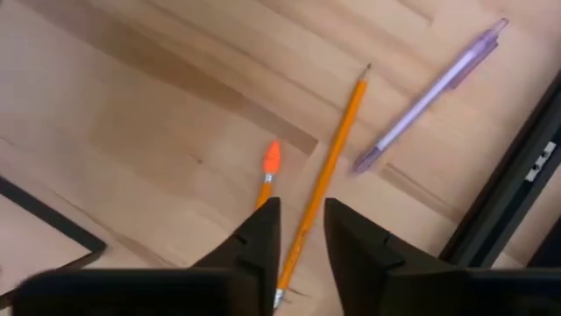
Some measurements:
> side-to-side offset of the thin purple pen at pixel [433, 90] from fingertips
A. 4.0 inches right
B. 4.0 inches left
A
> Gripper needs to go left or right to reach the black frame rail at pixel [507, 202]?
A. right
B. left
A
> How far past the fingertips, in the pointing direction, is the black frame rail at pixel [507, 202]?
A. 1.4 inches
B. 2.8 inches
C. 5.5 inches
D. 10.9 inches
B
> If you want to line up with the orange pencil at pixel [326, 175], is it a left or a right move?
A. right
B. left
A
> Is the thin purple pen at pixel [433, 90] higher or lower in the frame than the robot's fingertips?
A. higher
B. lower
A
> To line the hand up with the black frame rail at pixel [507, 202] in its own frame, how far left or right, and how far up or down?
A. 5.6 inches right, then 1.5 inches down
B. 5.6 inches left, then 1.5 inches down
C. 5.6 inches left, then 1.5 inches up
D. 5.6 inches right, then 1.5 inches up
A
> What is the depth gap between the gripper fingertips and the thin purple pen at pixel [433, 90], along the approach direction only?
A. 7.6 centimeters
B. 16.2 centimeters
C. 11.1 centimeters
C
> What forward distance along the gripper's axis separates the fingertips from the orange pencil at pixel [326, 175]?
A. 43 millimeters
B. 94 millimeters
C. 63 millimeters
B
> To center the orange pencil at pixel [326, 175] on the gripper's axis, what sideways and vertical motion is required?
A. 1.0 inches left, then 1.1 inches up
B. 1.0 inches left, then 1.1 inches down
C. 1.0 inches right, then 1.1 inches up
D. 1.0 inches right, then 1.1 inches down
D
